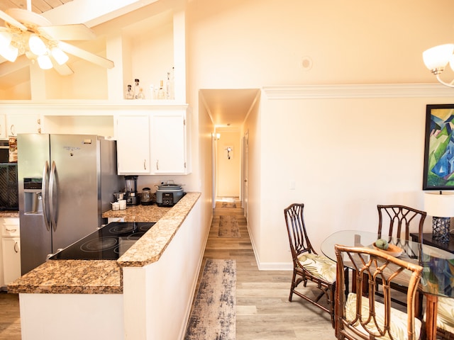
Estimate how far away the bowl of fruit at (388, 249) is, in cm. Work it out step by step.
Opposite edges: (373, 242), (401, 254)
Physical size ≈ 25.6 cm
Size in pixels = √((401 − 373)² + (254 − 242)²) = 30 px
Focal length ≈ 200 px
Depth = focal length × physical size / size in pixels = 200 × 25.6 / 30 = 170.7 cm
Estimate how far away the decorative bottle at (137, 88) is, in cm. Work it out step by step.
Opposite edges: (137, 78), (137, 99)
Physical size ≈ 27.1 cm
Size in pixels = 99 − 78 = 21 px
Depth = focal length × physical size / size in pixels = 200 × 27.1 / 21 = 258.1 cm
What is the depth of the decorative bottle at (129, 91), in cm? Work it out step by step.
Opposite edges: (129, 84), (129, 99)
Physical size ≈ 19.7 cm
Size in pixels = 99 − 84 = 15 px
Depth = focal length × physical size / size in pixels = 200 × 19.7 / 15 = 262.7 cm
